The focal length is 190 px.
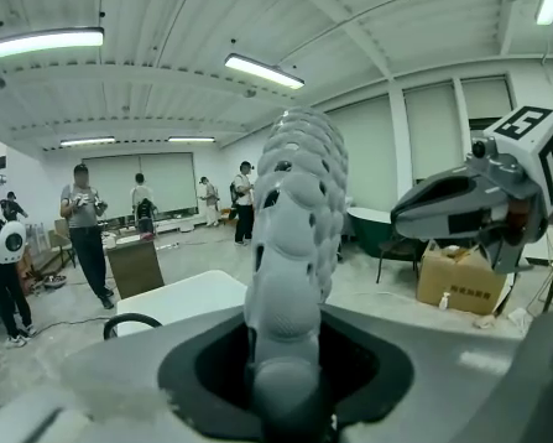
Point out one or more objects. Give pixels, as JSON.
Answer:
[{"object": "grey roll", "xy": [297, 209]}]

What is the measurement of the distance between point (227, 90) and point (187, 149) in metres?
3.109

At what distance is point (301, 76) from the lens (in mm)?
2398

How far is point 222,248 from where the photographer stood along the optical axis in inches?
141.35

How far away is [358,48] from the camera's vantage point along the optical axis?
173.3 cm

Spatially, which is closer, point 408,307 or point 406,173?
point 408,307

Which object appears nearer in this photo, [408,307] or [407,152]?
[408,307]

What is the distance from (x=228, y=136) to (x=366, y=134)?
12.362 feet

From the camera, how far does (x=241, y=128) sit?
4.437 m

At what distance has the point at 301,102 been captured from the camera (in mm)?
3204

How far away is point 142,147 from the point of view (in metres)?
4.110

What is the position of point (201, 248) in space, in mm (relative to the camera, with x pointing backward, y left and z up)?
(-3672, 1549, -560)

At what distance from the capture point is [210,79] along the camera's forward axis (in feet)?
7.042

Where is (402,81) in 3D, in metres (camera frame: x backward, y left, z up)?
(-2.017, -1.881, 2.051)

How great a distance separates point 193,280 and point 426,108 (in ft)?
11.544

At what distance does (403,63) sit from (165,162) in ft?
18.541

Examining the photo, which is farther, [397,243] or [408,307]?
[397,243]

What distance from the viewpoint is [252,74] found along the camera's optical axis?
7.443ft
